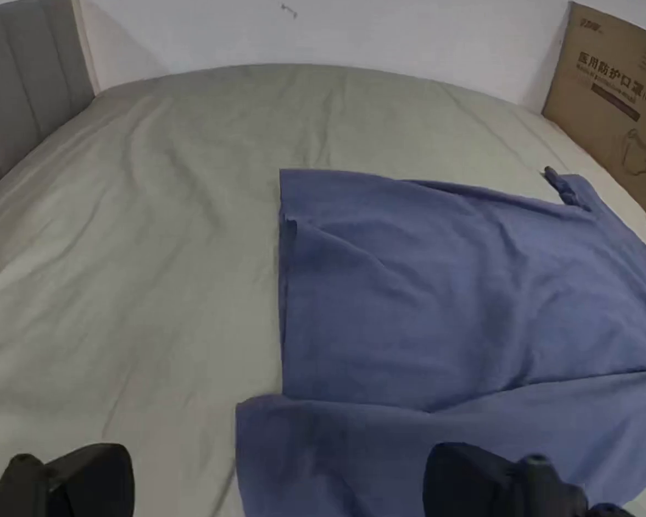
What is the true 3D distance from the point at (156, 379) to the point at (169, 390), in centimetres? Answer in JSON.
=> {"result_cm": 1.2}
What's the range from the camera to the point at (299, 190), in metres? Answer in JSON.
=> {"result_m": 0.299}
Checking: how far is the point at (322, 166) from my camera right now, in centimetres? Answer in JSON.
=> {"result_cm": 34.8}
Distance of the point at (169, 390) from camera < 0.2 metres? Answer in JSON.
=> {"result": true}
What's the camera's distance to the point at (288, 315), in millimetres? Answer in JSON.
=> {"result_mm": 203}
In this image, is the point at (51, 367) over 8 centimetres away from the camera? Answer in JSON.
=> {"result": true}
